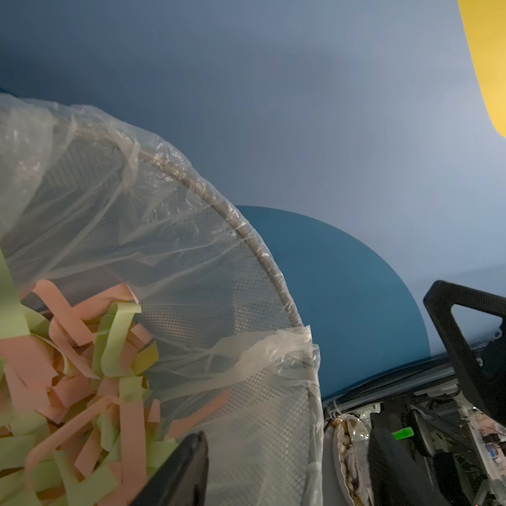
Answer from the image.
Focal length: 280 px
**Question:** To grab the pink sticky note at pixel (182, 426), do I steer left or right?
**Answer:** From the hand's current position, the pink sticky note at pixel (182, 426) is to the left.

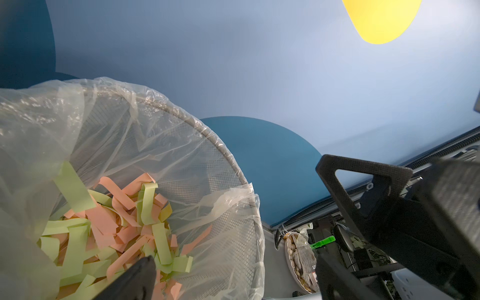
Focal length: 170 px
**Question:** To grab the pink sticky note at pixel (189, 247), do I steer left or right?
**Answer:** From the hand's current position, the pink sticky note at pixel (189, 247) is to the left.

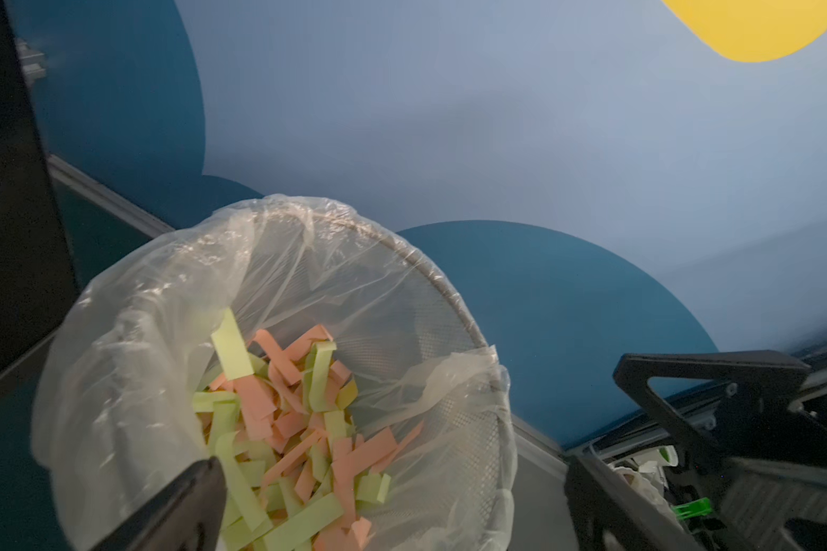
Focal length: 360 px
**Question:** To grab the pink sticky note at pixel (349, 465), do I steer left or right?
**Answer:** From the hand's current position, the pink sticky note at pixel (349, 465) is to the left.

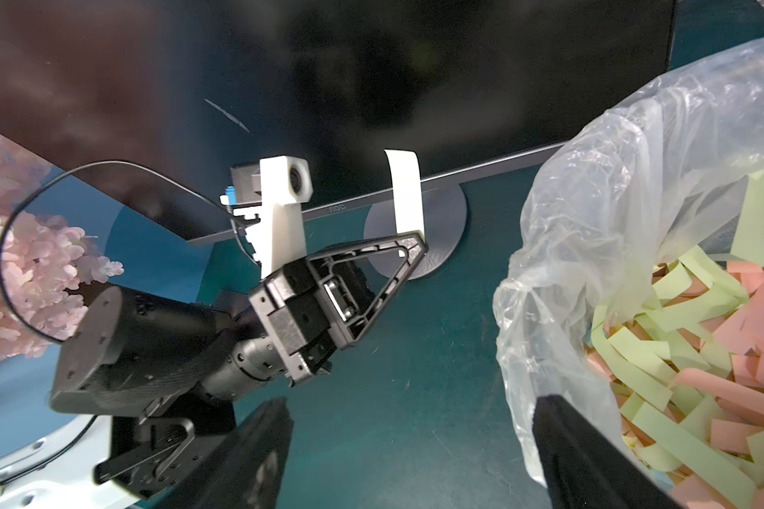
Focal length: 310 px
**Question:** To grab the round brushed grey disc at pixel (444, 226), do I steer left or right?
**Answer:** From the hand's current position, the round brushed grey disc at pixel (444, 226) is to the right.

